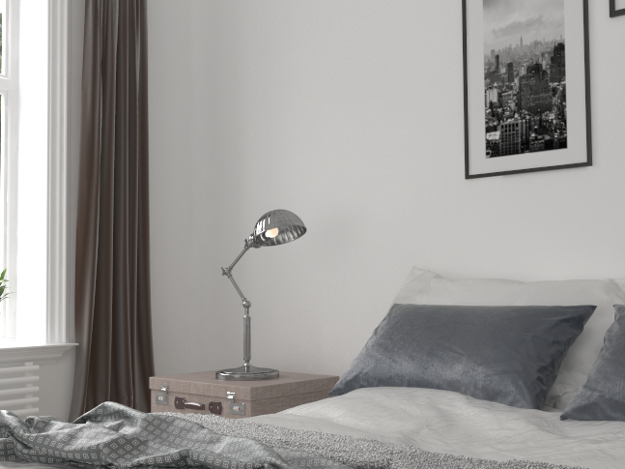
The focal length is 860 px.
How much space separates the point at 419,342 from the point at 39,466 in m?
1.31

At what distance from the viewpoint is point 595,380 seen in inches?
92.9

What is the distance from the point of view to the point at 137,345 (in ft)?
14.3

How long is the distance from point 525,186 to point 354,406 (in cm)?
120

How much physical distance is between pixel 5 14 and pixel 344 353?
7.88ft

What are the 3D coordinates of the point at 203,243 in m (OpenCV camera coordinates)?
(-0.59, 0.05, 4.63)

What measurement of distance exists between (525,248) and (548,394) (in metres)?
0.76

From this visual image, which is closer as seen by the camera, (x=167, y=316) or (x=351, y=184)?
(x=351, y=184)

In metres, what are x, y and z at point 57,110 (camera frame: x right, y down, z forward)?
(-1.23, -0.60, 4.18)

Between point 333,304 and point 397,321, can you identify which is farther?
point 333,304

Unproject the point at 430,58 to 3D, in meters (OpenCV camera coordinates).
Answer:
(0.50, -0.75, 3.63)

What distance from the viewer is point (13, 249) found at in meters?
4.31

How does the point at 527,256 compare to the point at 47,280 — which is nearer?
the point at 527,256

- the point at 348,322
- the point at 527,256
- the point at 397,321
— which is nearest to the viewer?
the point at 397,321

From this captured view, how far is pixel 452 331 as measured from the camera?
2813 mm

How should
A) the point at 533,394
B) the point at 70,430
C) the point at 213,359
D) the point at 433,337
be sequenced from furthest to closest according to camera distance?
the point at 213,359
the point at 433,337
the point at 533,394
the point at 70,430

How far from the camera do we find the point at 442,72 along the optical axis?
11.8 feet

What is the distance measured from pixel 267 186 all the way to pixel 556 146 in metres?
1.59

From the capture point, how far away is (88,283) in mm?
4120

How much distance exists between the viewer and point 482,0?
3455 millimetres

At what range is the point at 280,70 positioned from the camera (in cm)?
426

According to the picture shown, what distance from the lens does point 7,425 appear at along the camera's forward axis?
81.8 inches

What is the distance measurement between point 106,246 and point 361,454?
2.67 m
